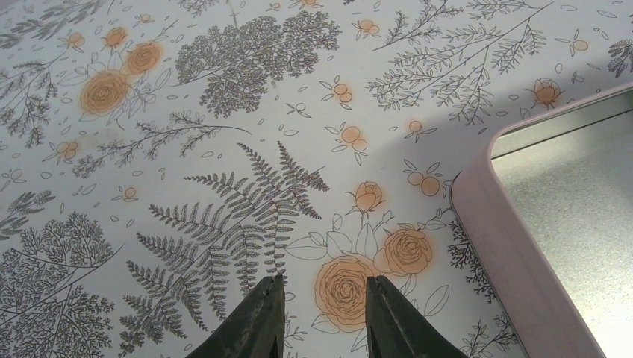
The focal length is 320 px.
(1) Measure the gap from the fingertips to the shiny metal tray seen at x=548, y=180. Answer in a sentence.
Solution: Measured at the fingertips, my distance to the shiny metal tray seen at x=548, y=180 is 17.2 cm.
